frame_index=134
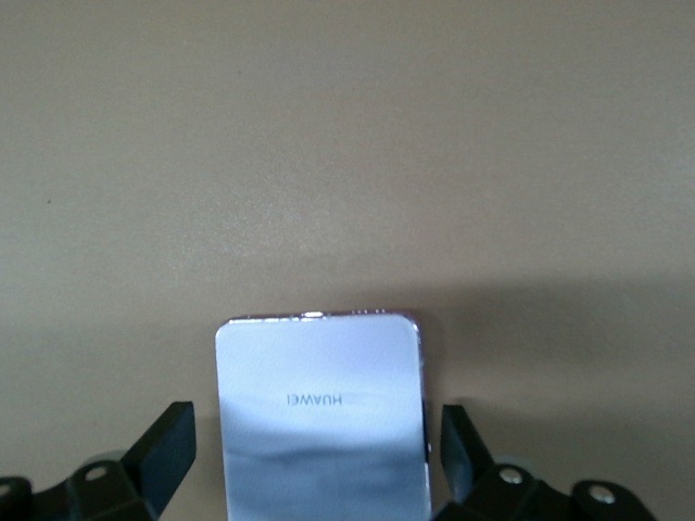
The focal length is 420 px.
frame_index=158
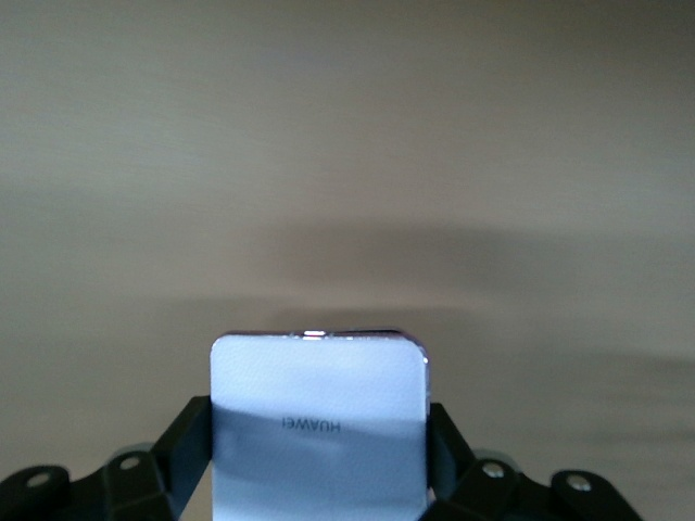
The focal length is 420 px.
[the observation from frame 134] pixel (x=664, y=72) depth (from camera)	14.9 cm.
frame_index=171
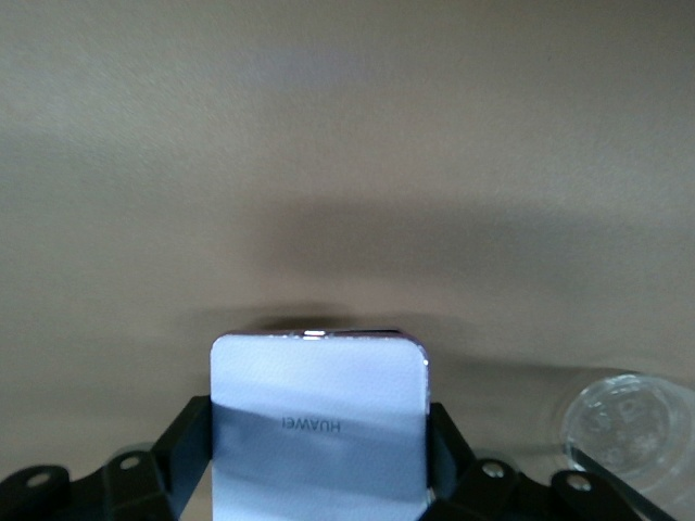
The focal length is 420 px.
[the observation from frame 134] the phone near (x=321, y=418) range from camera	14.5 cm.
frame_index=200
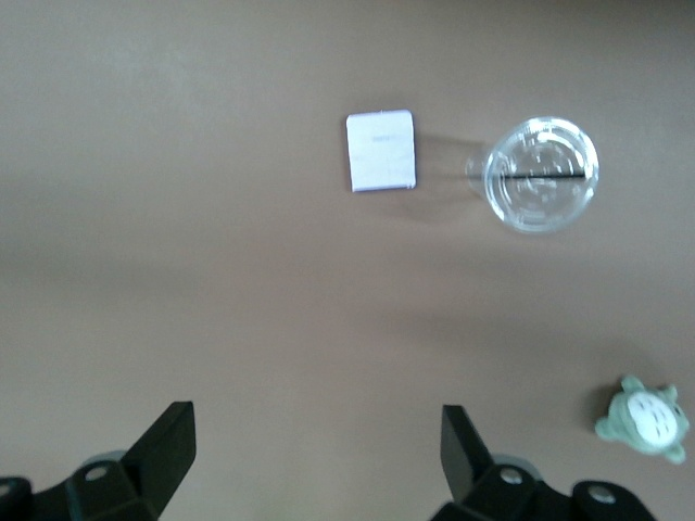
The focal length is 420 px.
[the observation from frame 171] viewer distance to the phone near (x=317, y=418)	13.5 cm.
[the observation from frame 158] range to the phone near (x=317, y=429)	13.5 cm.
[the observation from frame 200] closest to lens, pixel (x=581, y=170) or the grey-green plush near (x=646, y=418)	Pixel (x=581, y=170).
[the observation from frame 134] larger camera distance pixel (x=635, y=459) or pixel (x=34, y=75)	Pixel (x=34, y=75).
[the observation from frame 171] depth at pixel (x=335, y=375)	13.5 cm.
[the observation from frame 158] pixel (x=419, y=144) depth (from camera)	20.6 cm.
